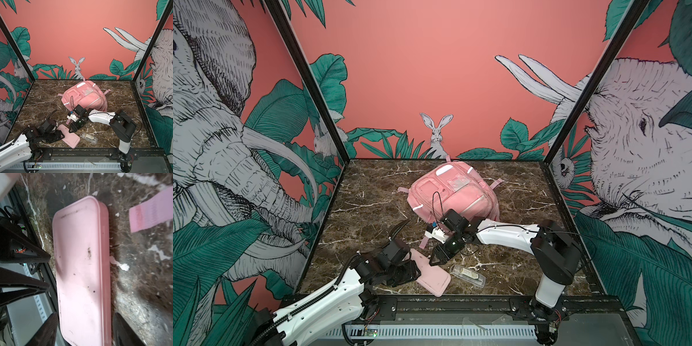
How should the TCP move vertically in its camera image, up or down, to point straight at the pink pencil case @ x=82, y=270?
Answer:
In the camera picture, the jaws need to travel toward the pink pencil case @ x=82, y=270 by going up.
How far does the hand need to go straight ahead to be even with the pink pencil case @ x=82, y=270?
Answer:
The gripper's remaining advance to be level with the pink pencil case @ x=82, y=270 is 0.046 m.
